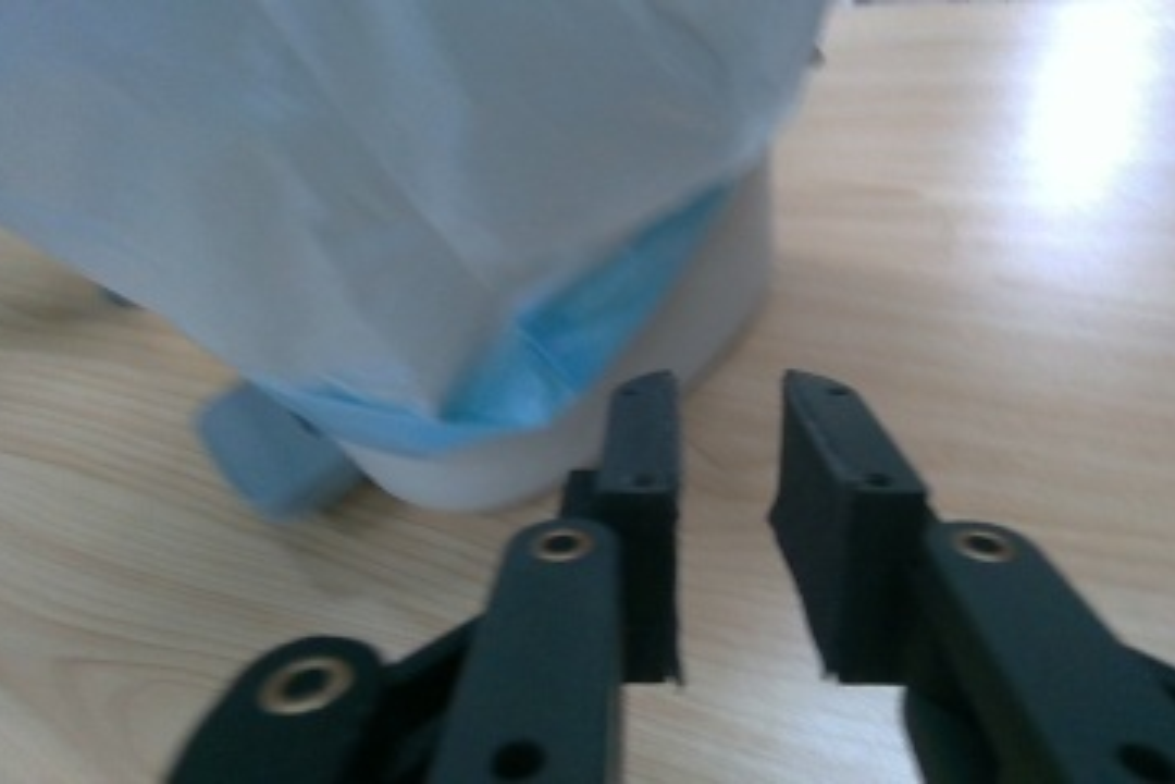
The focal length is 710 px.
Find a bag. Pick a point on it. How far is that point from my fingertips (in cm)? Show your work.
Where the fingertips would meet: pixel (724, 432), depth ≈ 11.2 cm
Bag: pixel (354, 181), depth ≈ 11.8 cm
Forward = object depth − fingertip depth = 11.8 − 11.2 = 0.6 cm
Right of the fingertips ≈ -6.1 cm
Down from the fingertips ≈ -4.1 cm
Straight-line distance = √(forward² + right² + down²) = √(0.6² + (-6.1)² + (-4.1)²) = 7.4 cm
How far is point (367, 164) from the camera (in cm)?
11.6
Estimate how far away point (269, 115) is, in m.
0.107
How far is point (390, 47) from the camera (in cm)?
10.5
